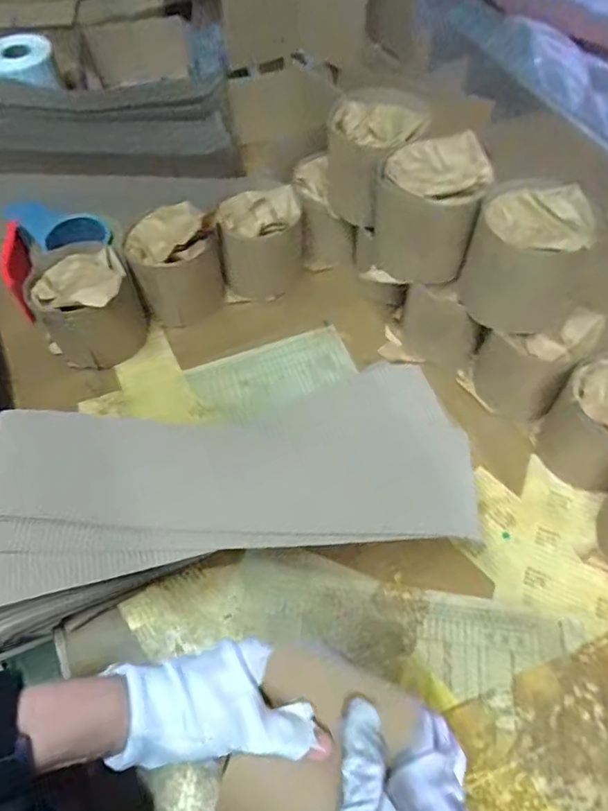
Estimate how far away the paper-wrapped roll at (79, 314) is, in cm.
59.8
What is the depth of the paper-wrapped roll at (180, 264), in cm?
62.0
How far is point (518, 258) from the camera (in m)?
0.45
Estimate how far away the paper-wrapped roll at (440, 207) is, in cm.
53.3
